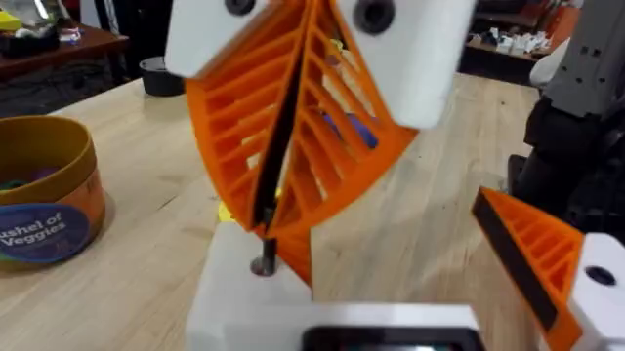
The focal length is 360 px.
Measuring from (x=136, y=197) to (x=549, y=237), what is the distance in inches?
16.38

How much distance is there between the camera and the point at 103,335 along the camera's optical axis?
0.951ft

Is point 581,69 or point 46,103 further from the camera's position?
point 46,103

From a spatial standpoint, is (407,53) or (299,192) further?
(299,192)

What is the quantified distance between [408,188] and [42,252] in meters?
0.41

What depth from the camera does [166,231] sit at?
1.276 ft

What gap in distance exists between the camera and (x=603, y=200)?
36.9 cm

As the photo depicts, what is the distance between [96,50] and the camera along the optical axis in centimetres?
140.7

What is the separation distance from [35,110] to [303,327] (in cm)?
320.0

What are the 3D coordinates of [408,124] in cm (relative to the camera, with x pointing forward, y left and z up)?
(11.3, -3.1, 1.7)

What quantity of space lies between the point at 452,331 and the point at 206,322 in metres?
0.07

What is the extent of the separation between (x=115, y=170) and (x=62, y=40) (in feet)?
4.07

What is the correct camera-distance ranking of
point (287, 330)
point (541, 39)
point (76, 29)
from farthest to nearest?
point (541, 39)
point (76, 29)
point (287, 330)

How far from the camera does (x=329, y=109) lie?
124mm

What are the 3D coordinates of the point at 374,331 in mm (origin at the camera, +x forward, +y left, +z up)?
(84, -15, -36)

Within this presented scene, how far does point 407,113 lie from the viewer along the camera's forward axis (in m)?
0.11

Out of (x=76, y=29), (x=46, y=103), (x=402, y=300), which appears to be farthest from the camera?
(x=46, y=103)

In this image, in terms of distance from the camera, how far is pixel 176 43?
0.444 ft

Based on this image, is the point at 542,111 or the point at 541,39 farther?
the point at 541,39

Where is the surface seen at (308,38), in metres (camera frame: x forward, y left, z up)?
(0.119, 0.001, 0.047)

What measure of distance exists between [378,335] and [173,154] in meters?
0.48

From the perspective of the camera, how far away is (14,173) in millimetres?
385

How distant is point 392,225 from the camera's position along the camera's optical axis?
0.42 meters
